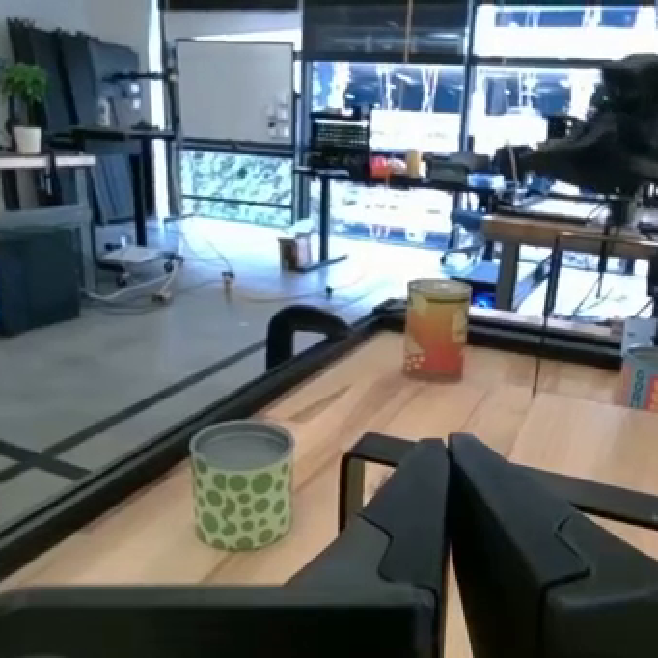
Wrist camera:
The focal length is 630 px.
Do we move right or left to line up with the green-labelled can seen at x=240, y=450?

left

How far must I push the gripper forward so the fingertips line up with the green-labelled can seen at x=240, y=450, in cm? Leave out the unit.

25.0

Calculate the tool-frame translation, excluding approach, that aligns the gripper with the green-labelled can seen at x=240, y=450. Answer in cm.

left by 10.2, down by 13.5

